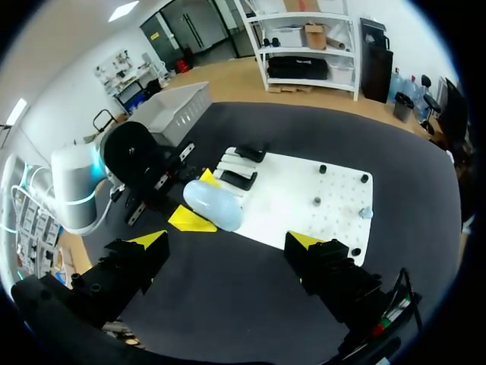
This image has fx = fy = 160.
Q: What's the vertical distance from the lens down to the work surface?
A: About 24.0 cm.
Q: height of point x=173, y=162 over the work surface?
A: About 12.3 cm.
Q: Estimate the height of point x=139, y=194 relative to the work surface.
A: About 13.2 cm.
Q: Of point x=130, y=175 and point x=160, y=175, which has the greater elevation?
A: Point x=130, y=175.
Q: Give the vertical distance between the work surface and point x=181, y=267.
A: About 0.0 cm.
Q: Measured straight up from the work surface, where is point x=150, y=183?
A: About 12.8 cm.
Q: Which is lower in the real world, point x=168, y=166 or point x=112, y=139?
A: Point x=168, y=166.
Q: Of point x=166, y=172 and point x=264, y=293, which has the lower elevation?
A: Point x=264, y=293.
